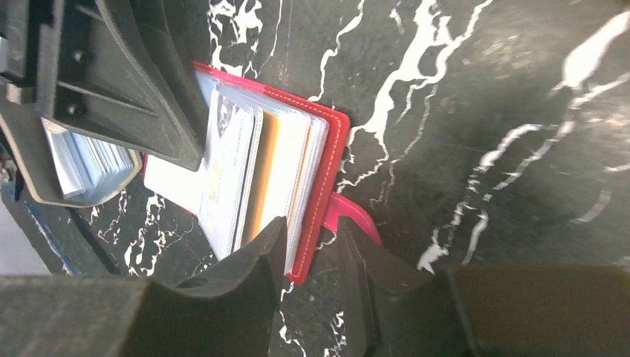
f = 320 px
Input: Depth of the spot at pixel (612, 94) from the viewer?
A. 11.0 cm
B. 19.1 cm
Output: A
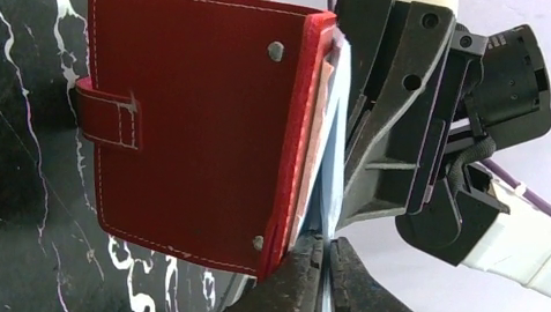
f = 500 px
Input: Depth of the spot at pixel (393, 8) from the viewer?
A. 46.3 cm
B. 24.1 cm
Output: B
